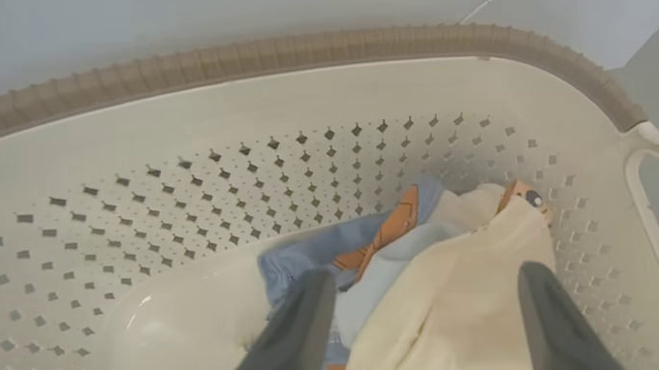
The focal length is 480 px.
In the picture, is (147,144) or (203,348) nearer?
(147,144)

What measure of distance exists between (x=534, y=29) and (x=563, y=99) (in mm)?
61

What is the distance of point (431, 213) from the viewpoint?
9.08 inches

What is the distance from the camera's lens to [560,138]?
215 millimetres

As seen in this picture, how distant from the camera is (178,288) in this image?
0.30 metres

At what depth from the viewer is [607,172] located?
201 mm

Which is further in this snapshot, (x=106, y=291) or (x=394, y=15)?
(x=106, y=291)

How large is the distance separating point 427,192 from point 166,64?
12.7cm

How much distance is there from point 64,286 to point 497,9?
239 mm

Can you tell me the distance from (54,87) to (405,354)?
6.51 inches

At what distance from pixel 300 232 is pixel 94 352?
0.12 m

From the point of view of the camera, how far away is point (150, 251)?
273 mm

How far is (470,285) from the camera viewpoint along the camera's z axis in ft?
0.66

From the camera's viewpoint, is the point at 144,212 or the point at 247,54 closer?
the point at 247,54

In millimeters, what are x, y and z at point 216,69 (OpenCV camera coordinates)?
(-41, -43, 196)

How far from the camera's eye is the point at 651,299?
187 mm

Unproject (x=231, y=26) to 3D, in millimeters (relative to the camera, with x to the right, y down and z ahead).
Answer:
(-36, -59, 198)

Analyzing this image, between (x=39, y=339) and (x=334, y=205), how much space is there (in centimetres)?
15.0

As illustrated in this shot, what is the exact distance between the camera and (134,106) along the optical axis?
195mm

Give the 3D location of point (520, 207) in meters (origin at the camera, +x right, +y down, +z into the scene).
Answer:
(0.085, 0.010, 0.205)

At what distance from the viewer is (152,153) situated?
217 millimetres
